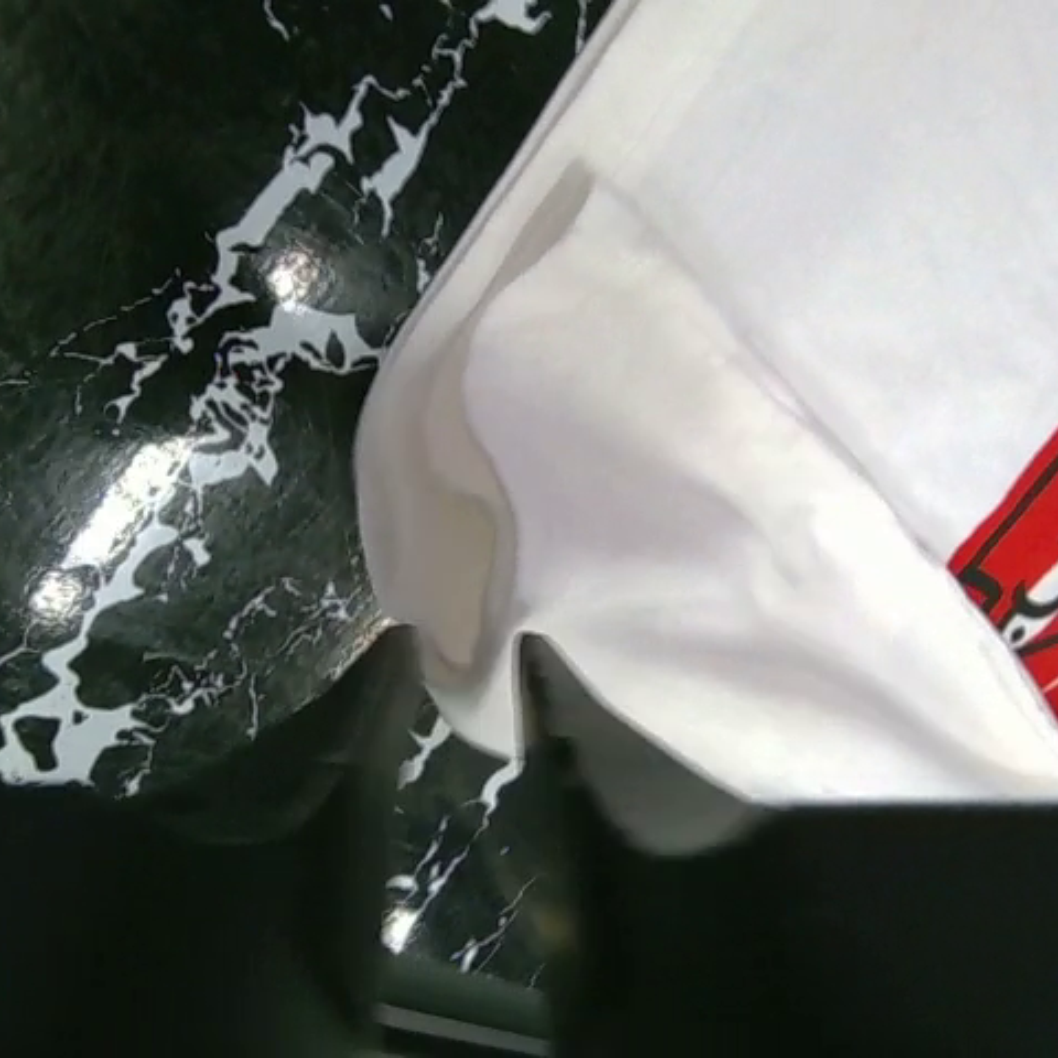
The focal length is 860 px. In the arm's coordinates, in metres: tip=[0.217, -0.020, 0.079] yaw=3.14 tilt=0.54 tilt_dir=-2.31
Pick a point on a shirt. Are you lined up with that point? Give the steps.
Shirt: pixel (801, 331)
Where the gripper would land: (359, 496)
Gap right in the image ≈ 0.126 m
Gap up in the image ≈ 0.030 m
Image right, in the arm's axes = (cos(yaw), sin(yaw)) = (cos(3.14), sin(3.14)) = (-1.000, 0.002)
Image up, in the arm's axes = (-sin(yaw), cos(yaw)) = (-0.002, -1.000)
Move = gap right · image right + gap up · image up = 0.126 · (-1.000, 0.002) + 0.030 · (-0.002, -1.000) = (-0.126, -0.030) m
Goal = tip + move = (0.217, -0.020) + (-0.126, -0.030) = (0.091, -0.050) m
Length of the move = √((-0.126)² + (-0.030)²) = 0.130 m
Lined up (within 0.02 m)? 0.130 ≥ 0.02, so no
